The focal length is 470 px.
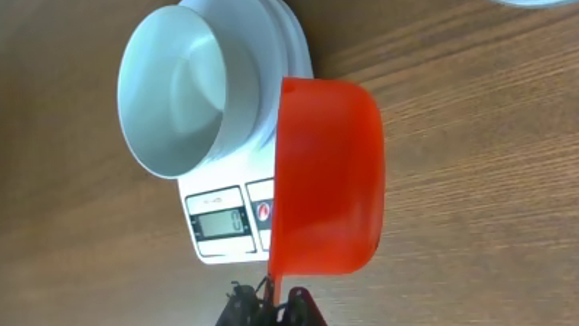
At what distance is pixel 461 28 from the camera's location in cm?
28.7

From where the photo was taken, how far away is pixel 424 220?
310 mm

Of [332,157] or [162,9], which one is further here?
[162,9]

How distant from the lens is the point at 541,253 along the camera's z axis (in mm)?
270

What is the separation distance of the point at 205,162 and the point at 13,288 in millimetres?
550

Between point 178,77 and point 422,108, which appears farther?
point 178,77

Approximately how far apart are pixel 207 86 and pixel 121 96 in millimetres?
67

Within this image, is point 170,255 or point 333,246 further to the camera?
point 170,255

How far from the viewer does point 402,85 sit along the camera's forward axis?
312 mm

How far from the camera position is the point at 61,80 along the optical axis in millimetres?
582

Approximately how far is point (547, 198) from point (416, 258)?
0.290 ft

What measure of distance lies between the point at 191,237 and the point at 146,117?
0.439 feet

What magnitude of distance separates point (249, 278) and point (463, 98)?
0.229 m

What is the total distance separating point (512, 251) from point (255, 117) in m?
0.182

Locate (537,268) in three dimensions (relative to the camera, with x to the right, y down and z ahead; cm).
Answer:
(14.0, 5.9, 27.2)

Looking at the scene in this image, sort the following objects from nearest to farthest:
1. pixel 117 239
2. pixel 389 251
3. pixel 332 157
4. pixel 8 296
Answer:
1. pixel 332 157
2. pixel 389 251
3. pixel 117 239
4. pixel 8 296

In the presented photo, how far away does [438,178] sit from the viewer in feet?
0.991

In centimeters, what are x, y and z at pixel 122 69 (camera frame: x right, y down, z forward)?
(-12.8, -7.2, 35.7)

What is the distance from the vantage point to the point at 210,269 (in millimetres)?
435

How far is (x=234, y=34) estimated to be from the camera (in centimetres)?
34.2

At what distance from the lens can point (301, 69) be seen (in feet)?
1.092

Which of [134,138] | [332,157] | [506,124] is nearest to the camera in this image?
[332,157]

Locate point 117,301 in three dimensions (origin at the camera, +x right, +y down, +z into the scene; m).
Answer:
(-0.192, 0.154, 0.529)
